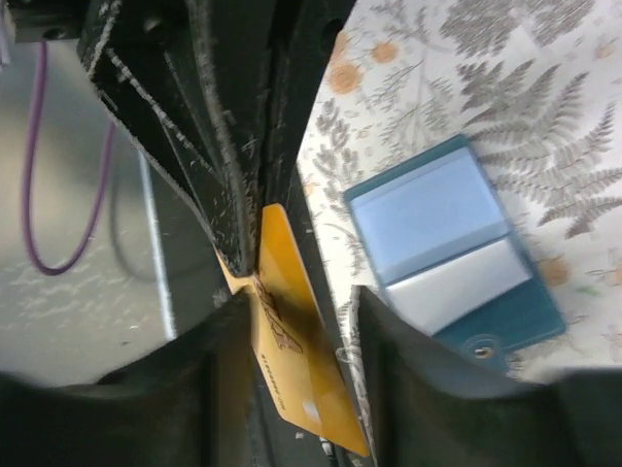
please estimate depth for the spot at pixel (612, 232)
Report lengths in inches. Approximately 11.4 inches.
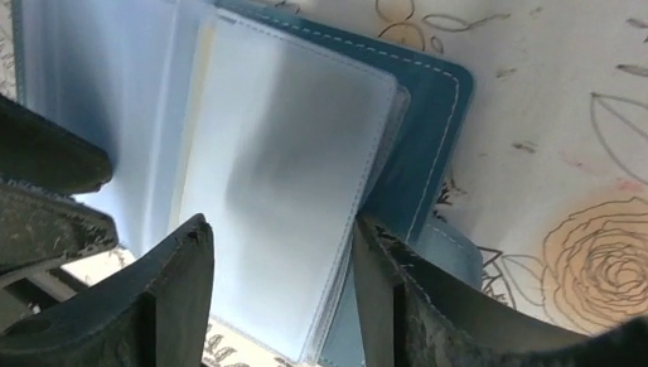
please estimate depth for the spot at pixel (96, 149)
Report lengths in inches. Approximately 7.0 inches.
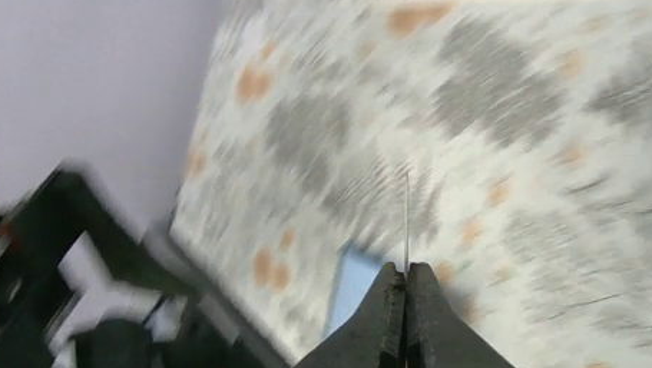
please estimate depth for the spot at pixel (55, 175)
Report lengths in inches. Approximately 16.6 inches.
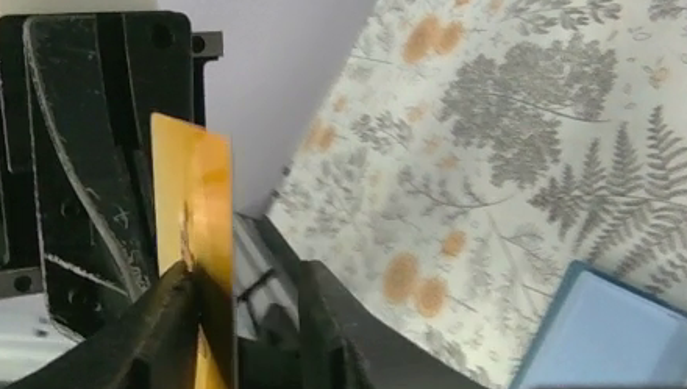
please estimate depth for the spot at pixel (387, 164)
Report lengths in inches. Approximately 22.5 inches.
